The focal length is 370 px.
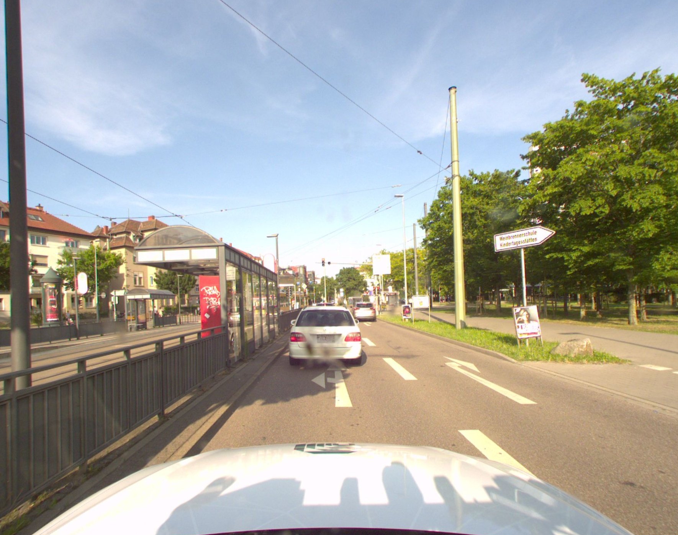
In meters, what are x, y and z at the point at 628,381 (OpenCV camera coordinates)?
(5.12, 2.03, 6.73)

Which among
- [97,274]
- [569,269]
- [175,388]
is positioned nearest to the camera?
[175,388]

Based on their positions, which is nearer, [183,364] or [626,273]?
[183,364]

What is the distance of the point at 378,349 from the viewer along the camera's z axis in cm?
1200

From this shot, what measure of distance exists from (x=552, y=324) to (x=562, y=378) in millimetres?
10905

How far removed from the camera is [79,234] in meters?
54.4

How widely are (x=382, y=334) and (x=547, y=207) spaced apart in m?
8.83

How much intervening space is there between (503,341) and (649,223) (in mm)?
7271

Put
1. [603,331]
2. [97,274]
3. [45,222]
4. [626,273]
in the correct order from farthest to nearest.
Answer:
[45,222]
[97,274]
[626,273]
[603,331]

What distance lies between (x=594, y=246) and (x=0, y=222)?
202ft

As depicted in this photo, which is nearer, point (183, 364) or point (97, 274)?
point (183, 364)

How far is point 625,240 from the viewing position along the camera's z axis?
53.5 feet

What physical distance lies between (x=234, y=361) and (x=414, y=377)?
3.97m

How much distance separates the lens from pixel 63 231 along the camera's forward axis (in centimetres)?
5217

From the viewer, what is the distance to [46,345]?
16.7m

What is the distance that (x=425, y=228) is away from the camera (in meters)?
33.6

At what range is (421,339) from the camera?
15511mm

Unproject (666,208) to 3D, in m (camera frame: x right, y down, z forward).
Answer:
(12.90, -2.22, 15.71)

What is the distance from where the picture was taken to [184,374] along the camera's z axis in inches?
199

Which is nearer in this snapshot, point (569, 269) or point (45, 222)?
point (569, 269)

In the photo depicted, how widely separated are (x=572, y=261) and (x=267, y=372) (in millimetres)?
13678

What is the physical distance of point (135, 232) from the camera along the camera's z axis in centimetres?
6439

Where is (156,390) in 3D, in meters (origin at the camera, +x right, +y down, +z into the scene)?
(-2.18, 1.45, 4.20)
